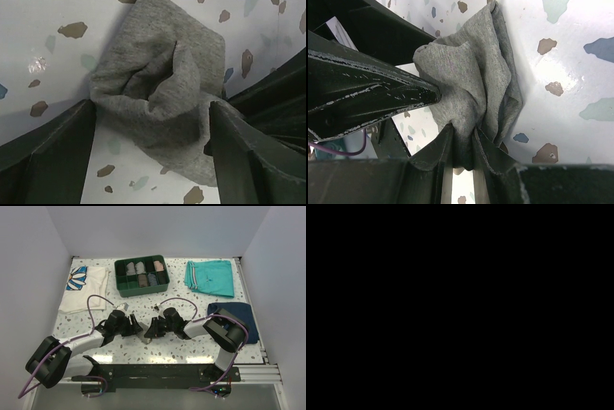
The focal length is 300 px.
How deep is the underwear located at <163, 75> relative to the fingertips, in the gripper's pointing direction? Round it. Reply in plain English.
About 2 centimeters, forward only.
